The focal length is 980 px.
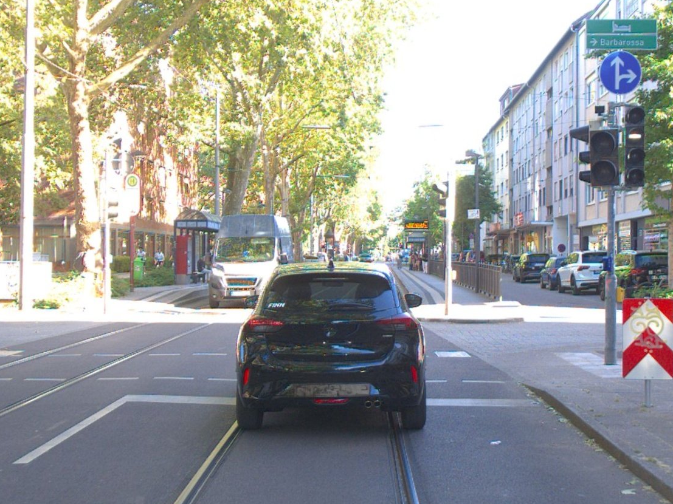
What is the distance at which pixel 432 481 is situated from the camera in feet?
22.2

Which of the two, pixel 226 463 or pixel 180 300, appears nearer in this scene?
pixel 226 463

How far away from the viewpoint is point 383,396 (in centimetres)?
803

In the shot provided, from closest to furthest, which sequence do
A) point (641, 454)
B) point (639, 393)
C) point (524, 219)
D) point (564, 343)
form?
1. point (641, 454)
2. point (639, 393)
3. point (564, 343)
4. point (524, 219)

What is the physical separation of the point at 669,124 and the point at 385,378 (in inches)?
871

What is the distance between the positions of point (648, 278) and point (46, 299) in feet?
57.2

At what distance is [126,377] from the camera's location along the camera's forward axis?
1232 centimetres

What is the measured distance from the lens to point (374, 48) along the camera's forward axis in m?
54.4

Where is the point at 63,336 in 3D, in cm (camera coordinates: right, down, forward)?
(-523, 153, 1899)

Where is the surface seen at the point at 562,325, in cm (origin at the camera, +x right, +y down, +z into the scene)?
(475, 147, 2049)

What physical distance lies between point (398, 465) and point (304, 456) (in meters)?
0.84

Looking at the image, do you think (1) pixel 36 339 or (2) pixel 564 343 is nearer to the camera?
(2) pixel 564 343

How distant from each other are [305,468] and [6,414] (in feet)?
11.7

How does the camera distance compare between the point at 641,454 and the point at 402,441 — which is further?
the point at 402,441

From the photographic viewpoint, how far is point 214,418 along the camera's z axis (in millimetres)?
9271

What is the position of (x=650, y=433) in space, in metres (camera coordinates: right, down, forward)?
(2.59, 1.42, 8.01)

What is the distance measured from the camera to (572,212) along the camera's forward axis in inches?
2555

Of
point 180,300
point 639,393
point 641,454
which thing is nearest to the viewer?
point 641,454

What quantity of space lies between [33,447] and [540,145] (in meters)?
71.7

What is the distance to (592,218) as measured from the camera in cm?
5659

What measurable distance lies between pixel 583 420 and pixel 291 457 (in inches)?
114

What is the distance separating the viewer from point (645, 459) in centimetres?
705

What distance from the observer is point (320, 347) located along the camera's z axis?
318 inches
